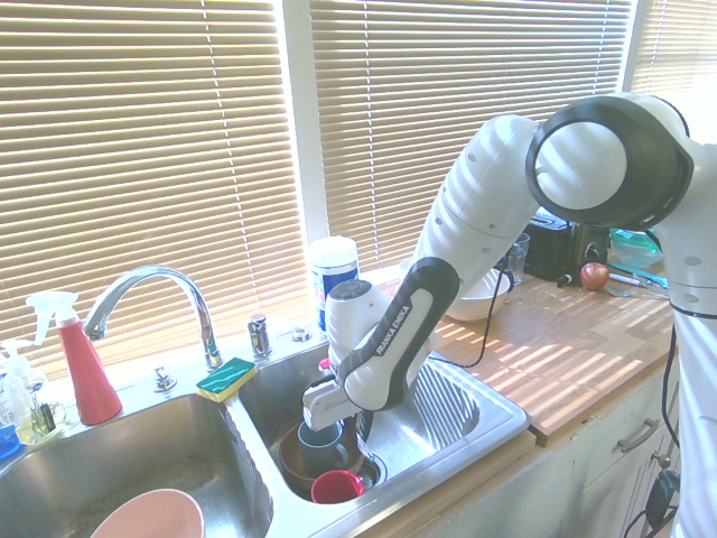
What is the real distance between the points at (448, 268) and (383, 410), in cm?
22.5
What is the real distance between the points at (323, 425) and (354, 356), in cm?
23.1
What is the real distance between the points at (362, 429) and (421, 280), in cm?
43.6
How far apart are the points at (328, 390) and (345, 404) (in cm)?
4.7
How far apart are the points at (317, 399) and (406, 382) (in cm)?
20.1
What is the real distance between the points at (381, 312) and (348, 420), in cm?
25.4
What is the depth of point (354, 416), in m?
0.81
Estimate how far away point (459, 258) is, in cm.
51.3
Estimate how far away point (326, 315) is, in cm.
70.6
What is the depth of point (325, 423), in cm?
76.7
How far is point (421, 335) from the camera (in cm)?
54.1
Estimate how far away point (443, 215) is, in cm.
51.6
